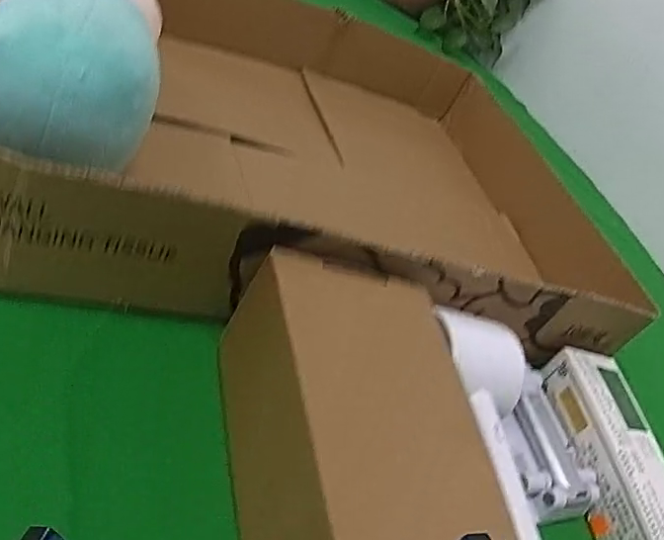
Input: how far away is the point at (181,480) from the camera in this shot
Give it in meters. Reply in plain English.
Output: In this image, the depth of the point at (181,480) is roughly 0.222 metres.
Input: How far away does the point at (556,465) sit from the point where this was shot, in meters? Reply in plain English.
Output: The point at (556,465) sits 0.318 metres from the camera.
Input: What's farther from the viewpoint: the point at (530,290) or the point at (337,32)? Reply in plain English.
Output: Between the point at (337,32) and the point at (530,290), the one that lies farther from the camera is the point at (337,32).
